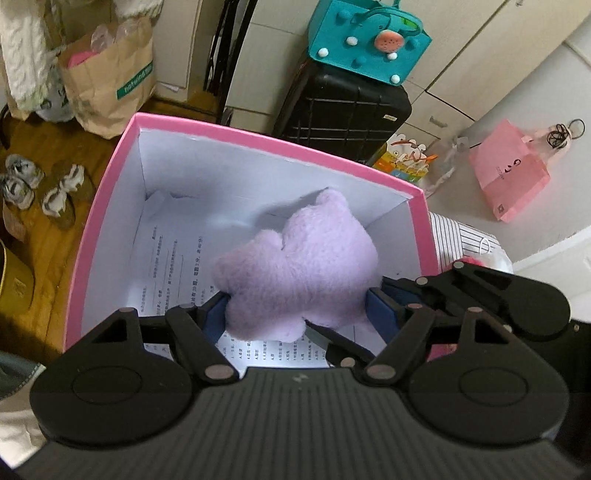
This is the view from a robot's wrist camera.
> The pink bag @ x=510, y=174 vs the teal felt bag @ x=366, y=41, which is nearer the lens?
the teal felt bag
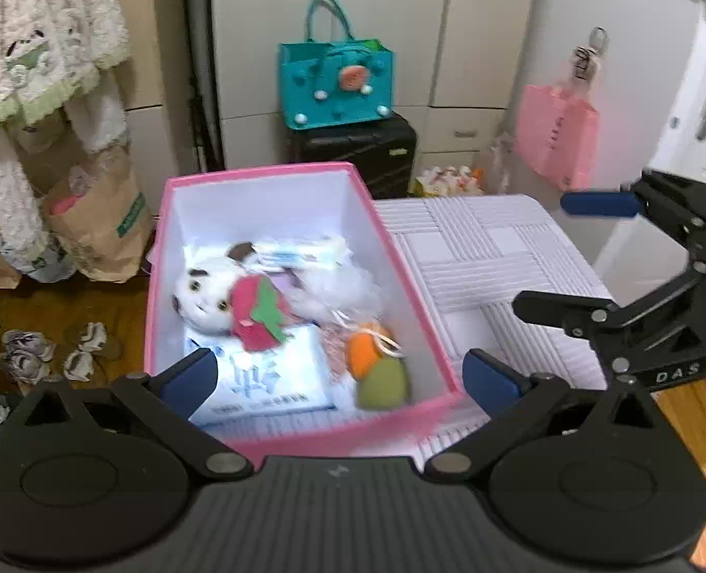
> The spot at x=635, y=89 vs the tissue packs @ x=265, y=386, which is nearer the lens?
the tissue packs @ x=265, y=386
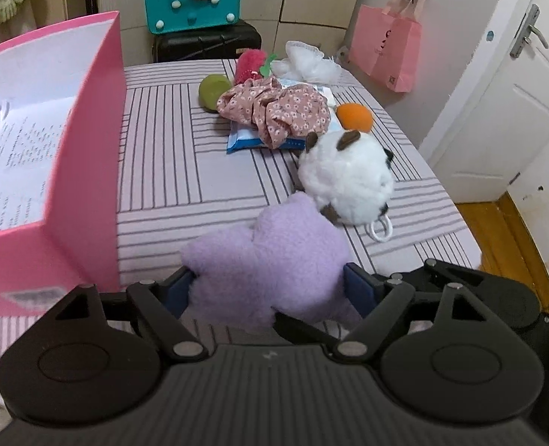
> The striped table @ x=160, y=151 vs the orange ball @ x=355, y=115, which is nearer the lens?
the striped table
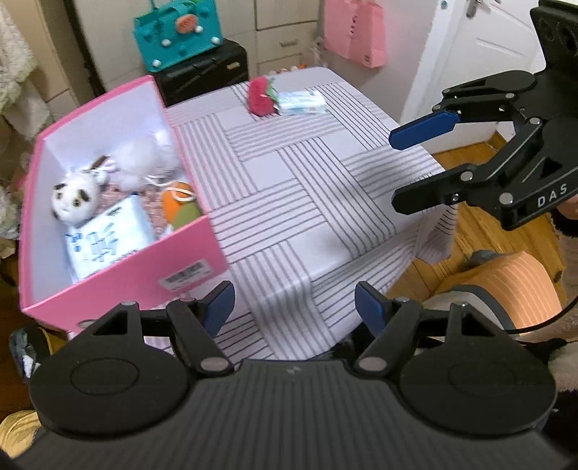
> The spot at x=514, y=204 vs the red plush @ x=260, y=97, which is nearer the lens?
the spot at x=514, y=204
